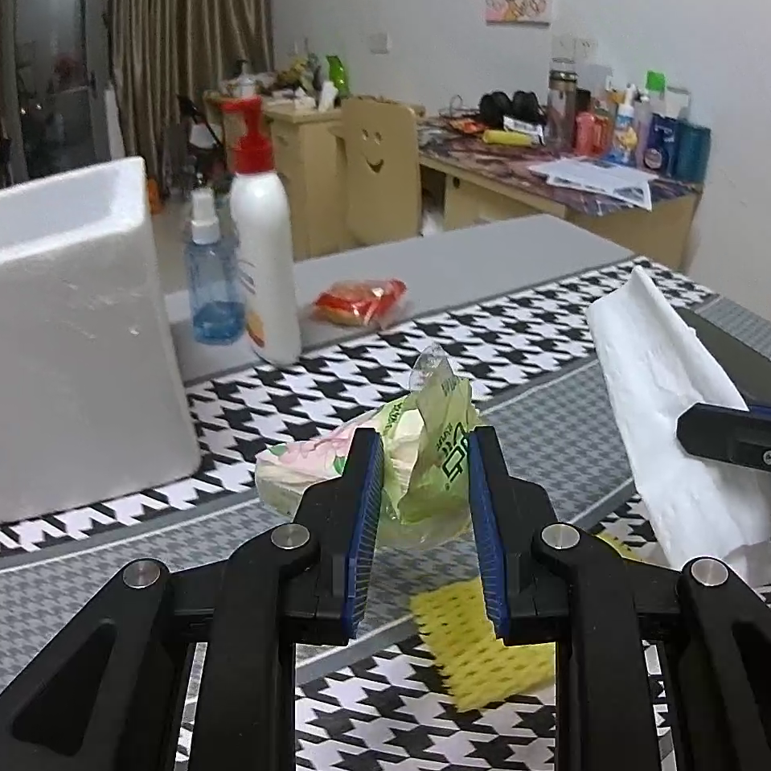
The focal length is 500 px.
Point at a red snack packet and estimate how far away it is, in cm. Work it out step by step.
Pixel: (359, 303)
Endpoints: (313, 309), (400, 302)
Apparent size = √((400 − 313)² + (309 − 302)²) = 87 px
Actual size ≈ 7.7 cm
Distance from the camera = focal length × actual size ÷ apparent size = 500 × 7.7 ÷ 87 = 44.3 cm
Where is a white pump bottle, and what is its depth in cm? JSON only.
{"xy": [263, 253], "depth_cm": 32.7}
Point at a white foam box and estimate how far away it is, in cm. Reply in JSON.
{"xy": [34, 334], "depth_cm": 18.0}
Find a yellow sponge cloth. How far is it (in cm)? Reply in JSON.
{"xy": [484, 647], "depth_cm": 17.4}
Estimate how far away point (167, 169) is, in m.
2.996
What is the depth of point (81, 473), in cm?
22.4
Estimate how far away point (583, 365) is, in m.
0.391
